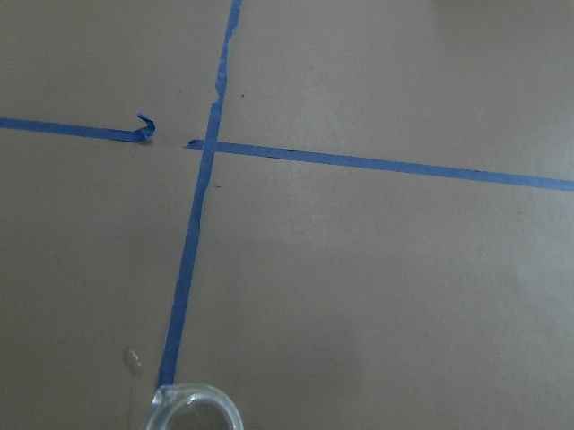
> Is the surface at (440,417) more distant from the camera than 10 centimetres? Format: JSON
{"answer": true}
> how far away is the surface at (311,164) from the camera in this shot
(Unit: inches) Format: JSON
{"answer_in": 13.7}
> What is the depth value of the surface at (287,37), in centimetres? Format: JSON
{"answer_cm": 41.0}
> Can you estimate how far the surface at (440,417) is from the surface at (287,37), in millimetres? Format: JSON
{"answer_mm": 353}
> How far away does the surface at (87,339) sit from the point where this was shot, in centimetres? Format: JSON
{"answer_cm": 26.8}
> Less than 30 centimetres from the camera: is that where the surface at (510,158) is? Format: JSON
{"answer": false}
